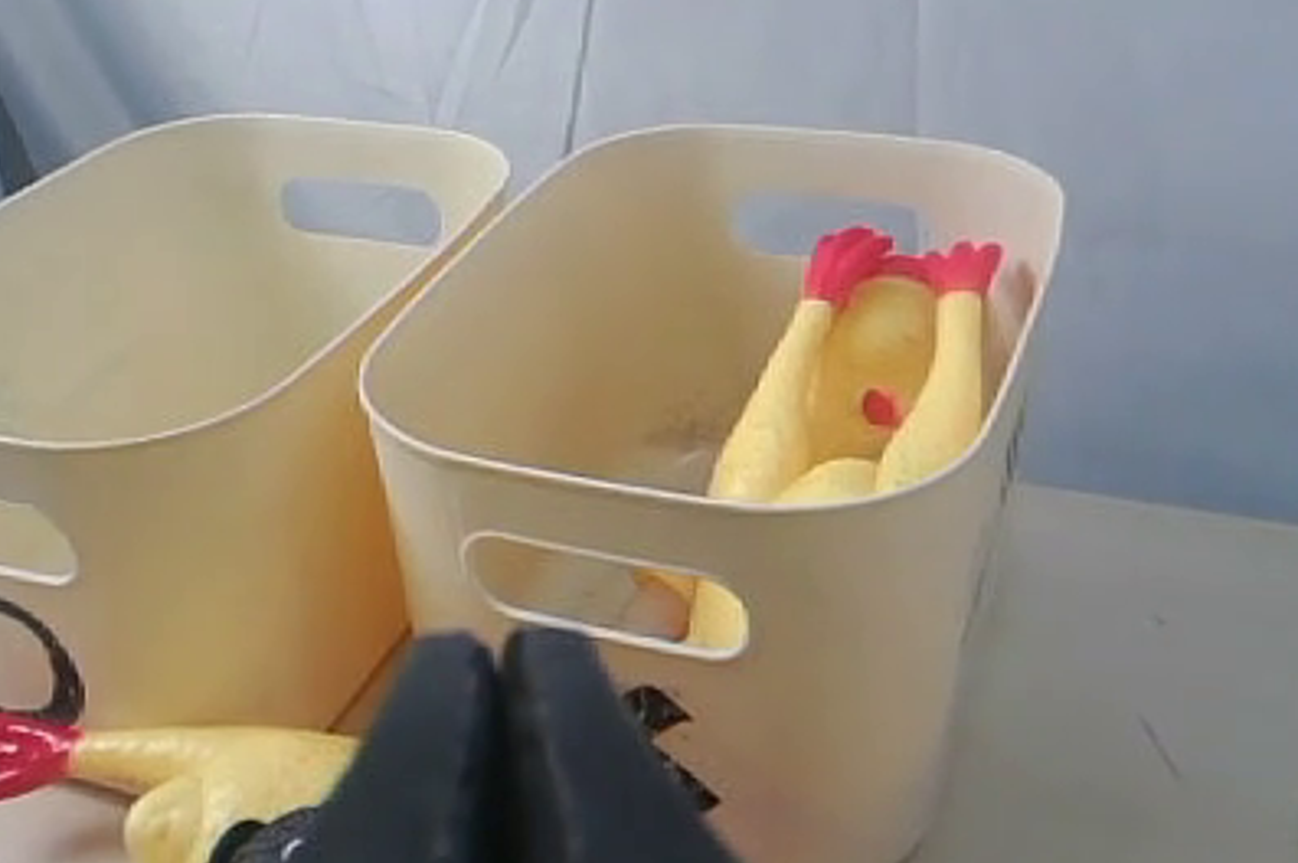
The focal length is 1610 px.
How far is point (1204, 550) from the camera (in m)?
0.577
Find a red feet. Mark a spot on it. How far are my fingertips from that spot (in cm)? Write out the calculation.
Where the fingertips would meet: pixel (491, 746), depth: about 12.0 cm
Red feet: pixel (21, 753), depth: about 48.8 cm
Forward = object depth - fingertip depth = 48.8 - 12.0 = 36.8 cm
Right of the fingertips: about -14.3 cm
Down from the fingertips: about 9.9 cm
Distance = sqrt(forward^2 + right^2 + down^2) = sqrt(36.8^2 + (-14.3)^2 + 9.9^2) = 40.7 cm
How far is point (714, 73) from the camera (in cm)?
73.4
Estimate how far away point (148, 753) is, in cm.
47.3
